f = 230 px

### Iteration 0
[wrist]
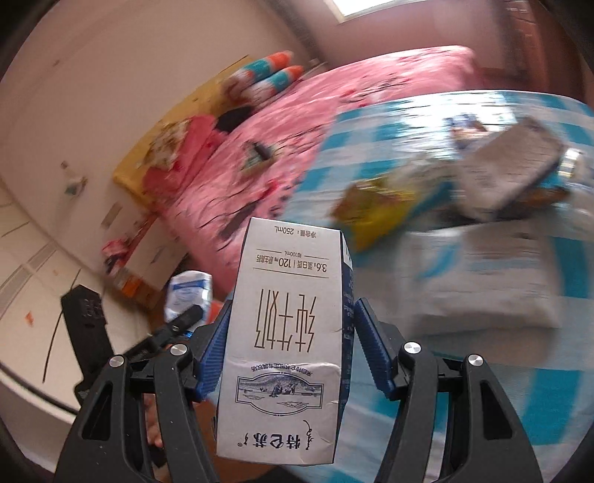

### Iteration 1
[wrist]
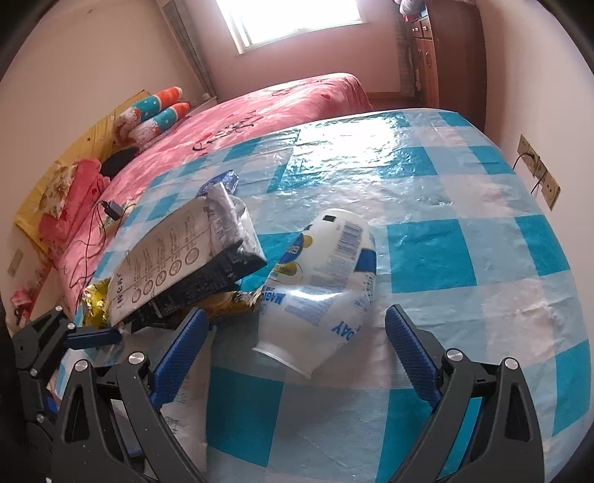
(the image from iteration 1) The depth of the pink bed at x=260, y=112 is 824 millimeters.
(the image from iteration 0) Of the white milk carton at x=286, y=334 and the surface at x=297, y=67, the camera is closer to the white milk carton at x=286, y=334.
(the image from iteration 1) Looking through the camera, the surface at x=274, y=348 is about 103 millimeters away.
